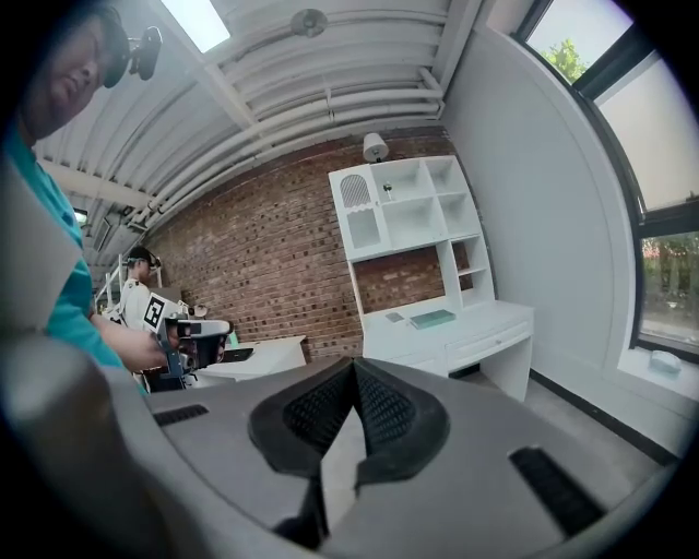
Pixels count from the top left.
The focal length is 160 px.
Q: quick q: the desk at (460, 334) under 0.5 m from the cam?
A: Nope.
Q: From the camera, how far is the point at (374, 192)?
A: Roughly 1.07 m.
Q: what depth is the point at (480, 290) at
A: Roughly 1.15 m.
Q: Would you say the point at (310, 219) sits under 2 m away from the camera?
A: Yep.
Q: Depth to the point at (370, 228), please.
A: Roughly 1.09 m.
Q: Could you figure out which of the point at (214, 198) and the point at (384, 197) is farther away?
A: The point at (214, 198).
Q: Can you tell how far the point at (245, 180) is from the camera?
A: Roughly 1.54 m.
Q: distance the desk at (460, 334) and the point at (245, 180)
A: Roughly 2.40 m.
